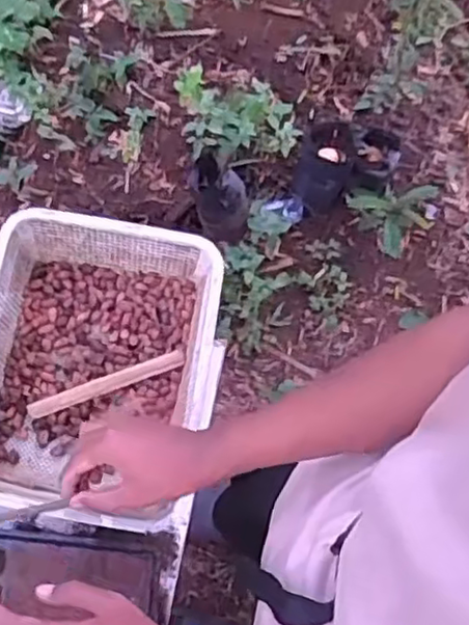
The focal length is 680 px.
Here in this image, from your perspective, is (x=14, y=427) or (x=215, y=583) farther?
(x=215, y=583)

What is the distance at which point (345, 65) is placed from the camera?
1657 mm

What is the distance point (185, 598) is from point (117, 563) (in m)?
0.77

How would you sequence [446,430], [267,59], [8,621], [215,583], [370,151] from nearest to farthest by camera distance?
[446,430] < [8,621] < [215,583] < [370,151] < [267,59]

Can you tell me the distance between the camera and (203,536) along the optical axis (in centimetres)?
131.8

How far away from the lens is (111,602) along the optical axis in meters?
0.48

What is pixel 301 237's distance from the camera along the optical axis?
150.6 centimetres

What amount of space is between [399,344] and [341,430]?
2.57 inches

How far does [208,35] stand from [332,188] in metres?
0.46

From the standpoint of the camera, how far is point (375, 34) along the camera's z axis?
1735 millimetres

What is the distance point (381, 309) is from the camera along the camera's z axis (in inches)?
59.66

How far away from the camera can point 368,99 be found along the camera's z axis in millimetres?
1658

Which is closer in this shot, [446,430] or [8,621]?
[446,430]

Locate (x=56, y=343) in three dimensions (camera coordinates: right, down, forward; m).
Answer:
(-0.187, 0.033, 0.691)

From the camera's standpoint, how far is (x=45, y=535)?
2.004ft

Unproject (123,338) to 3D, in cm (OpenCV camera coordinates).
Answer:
(-11.7, 2.9, 69.9)

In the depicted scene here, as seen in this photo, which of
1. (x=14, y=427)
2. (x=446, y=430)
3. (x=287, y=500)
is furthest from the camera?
(x=14, y=427)

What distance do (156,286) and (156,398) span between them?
4.66 inches

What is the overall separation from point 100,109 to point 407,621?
1367 mm

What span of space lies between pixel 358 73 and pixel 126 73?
0.52 metres

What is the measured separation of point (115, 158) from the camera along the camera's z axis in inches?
58.24

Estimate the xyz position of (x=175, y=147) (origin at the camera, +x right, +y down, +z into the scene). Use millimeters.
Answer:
(-136, -345, 1521)

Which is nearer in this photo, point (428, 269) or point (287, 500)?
point (287, 500)
